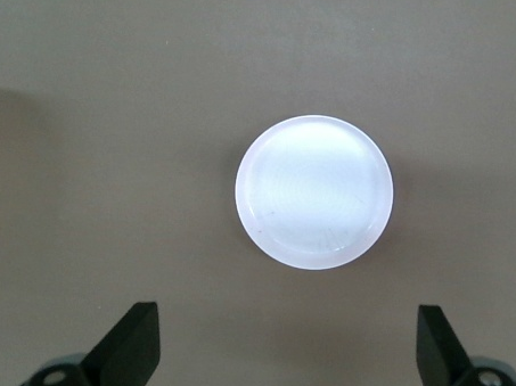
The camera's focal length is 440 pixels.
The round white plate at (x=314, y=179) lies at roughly 52.6 cm from the camera.
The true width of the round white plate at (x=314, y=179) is 18.4 cm.
